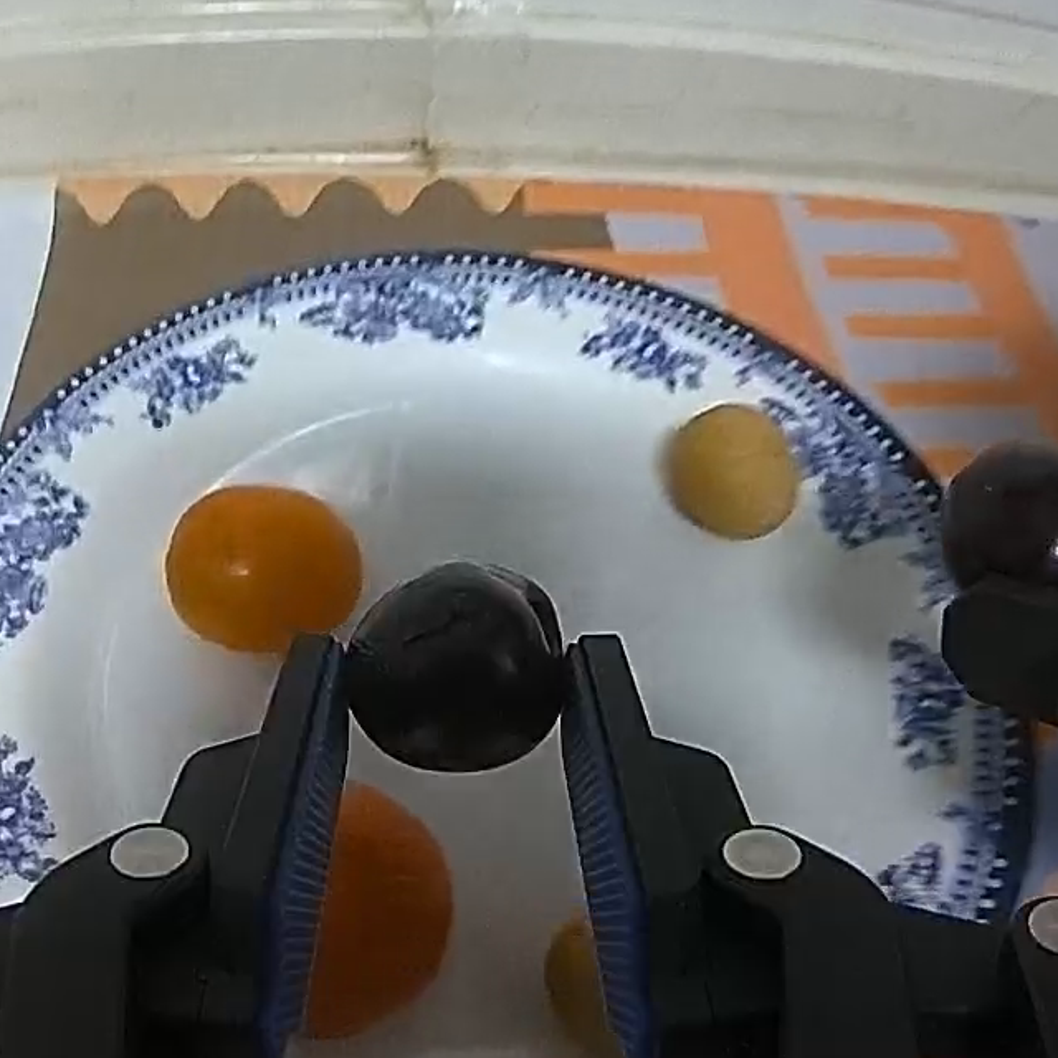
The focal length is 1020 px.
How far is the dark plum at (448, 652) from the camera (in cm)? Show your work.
True size ≈ 2.4 cm
Endpoints: (426, 573), (483, 771)
Apparent size = √((483 − 426)² + (771 − 573)²) = 206 px
Distance = focal length × true size / apparent size = 1020 × 2.4 / 206 = 11.9 cm
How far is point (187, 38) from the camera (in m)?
0.276
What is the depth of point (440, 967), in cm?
14.8
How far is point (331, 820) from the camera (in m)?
0.101
